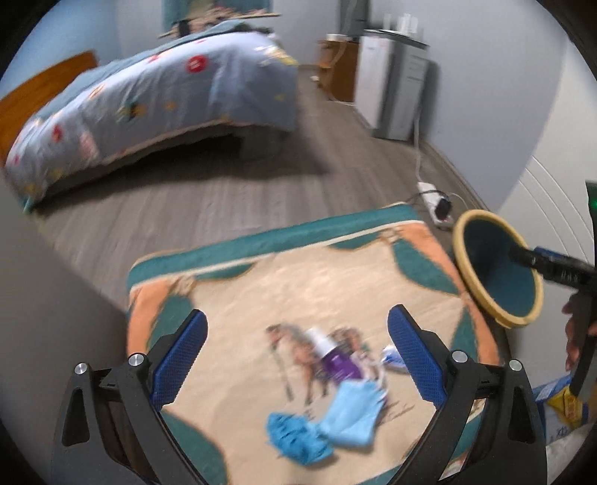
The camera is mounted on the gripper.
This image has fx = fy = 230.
Find which of the surface at (374,182) and the blue mask located at (353,414) lies farther from the camera. Tell me briefly. The surface at (374,182) is further away.
Estimate, in the real 3D scene, the distance from the blue mask located at (353,414) to the purple bottle located at (333,360). (in cm) Tell me briefly. Looks like 6.8 cm.
Which lies at a shorter distance from the camera: the purple bottle located at (333,360) or the darker blue wad located at (298,440)? Tell me briefly. The darker blue wad is closer.
What depth does the camera see the rug located at (238,298) at, in cm? Tell me briefly. I'd say 29.4 cm.
Distance between the rug located at (238,298) and the darker blue wad located at (298,440) please
(in cm) Tell me briefly. Somewhere around 19.3 cm.
